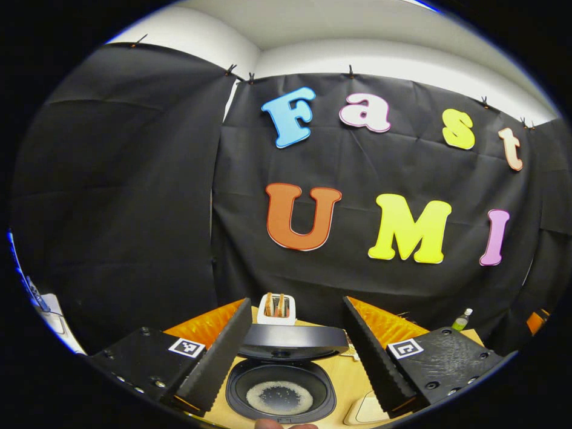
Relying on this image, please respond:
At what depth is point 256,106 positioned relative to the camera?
33.82 inches

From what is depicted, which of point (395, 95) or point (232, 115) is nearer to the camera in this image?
point (395, 95)

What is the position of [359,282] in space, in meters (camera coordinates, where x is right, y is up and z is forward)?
(0.291, -0.312, 0.687)

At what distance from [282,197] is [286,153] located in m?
0.22

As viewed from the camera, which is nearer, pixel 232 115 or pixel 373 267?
pixel 373 267

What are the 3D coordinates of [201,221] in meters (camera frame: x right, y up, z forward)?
(-0.392, -0.037, 0.837)

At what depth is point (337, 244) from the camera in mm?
734

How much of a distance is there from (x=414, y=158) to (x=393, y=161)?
98mm

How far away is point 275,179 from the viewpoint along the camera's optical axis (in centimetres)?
83.3

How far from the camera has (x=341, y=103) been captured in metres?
0.72

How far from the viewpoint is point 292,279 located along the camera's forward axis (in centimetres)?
76.7

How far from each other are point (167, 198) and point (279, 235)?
51.0cm

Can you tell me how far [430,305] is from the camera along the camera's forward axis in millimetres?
556

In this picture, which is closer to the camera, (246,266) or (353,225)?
(353,225)

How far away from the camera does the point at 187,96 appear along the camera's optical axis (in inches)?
24.82

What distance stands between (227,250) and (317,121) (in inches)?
31.47

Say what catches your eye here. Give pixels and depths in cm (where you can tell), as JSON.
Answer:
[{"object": "chopstick holder", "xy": [276, 309], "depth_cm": 51.7}, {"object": "open rice cooker", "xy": [280, 390]}]

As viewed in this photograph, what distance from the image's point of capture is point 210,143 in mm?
810
